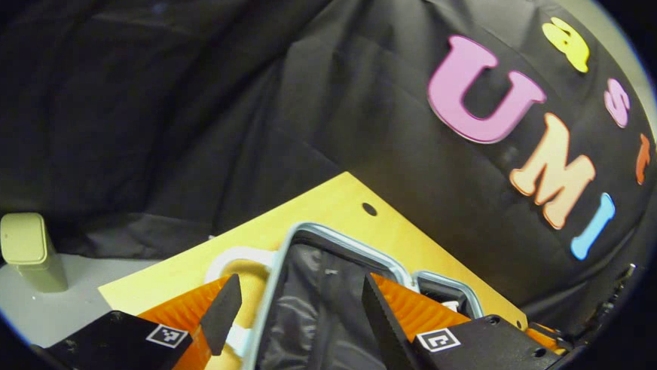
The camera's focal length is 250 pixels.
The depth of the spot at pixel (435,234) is 73.3 centimeters.
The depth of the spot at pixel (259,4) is 42.2 centimeters.
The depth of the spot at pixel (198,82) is 49.6 centimeters.
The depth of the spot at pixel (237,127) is 70.0 centimeters.
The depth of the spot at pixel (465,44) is 49.6 centimeters.
